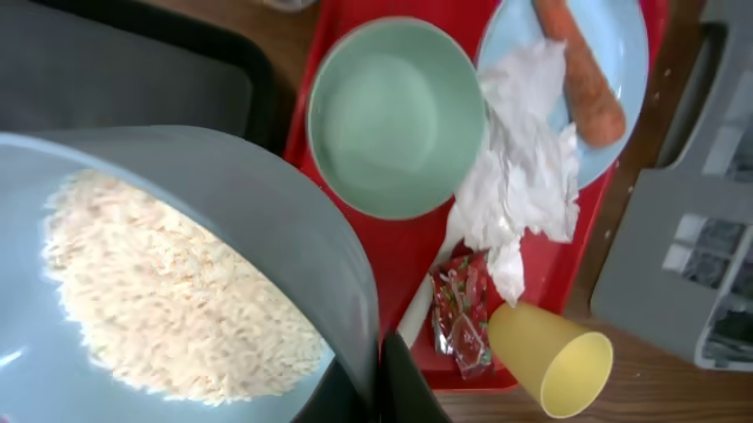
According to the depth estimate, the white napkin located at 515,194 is 28.6 centimeters from the camera.
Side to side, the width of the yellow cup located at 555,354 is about 6.7 centimeters.
